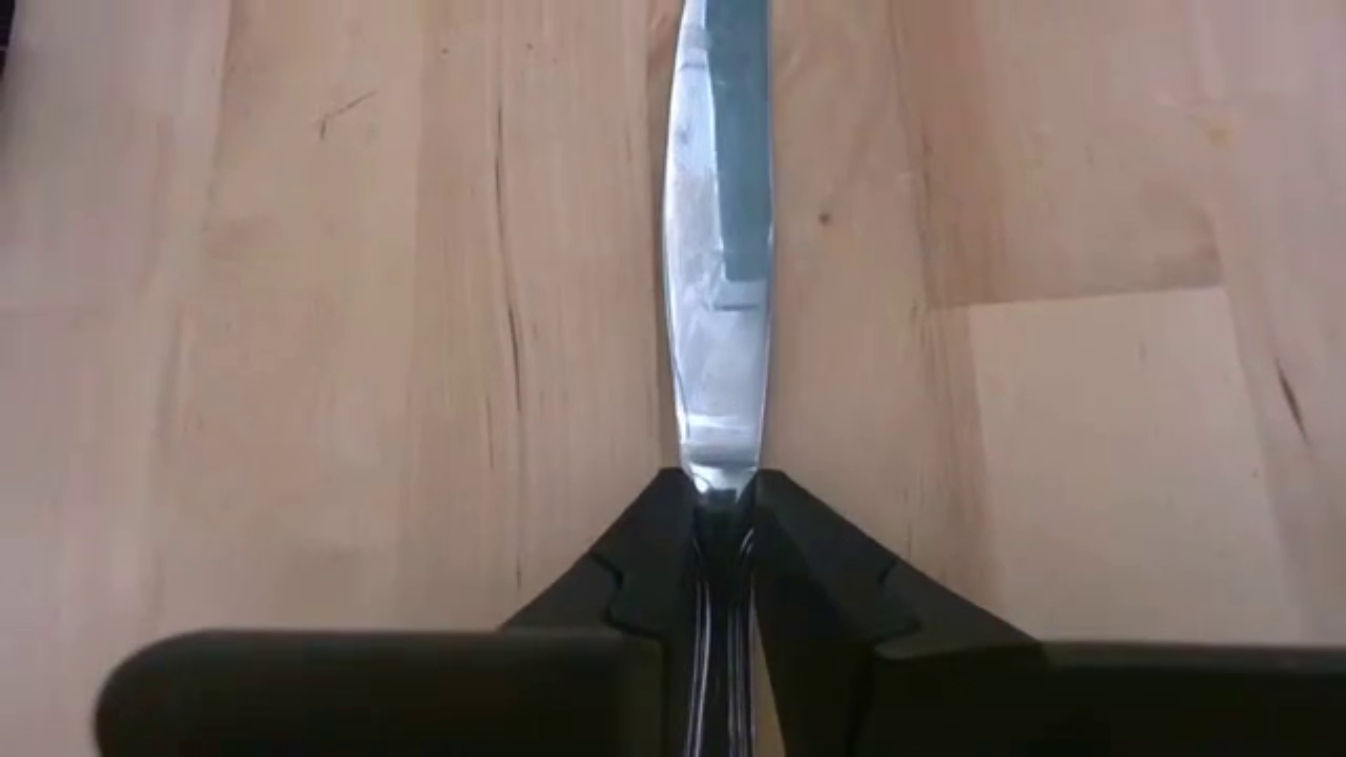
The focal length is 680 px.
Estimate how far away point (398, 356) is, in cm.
11.8
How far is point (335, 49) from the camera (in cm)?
13.2
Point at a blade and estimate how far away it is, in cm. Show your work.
Pixel: (718, 175)
Edge pixels: (665, 246), (772, 246)
Size in the image = 772 - 665 = 107 px
Actual size ≈ 1.7 cm
Distance from the camera = focal length · actual size / size in the image = 680 · 1.7 / 107 = 10.8 cm
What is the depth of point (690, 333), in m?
0.104
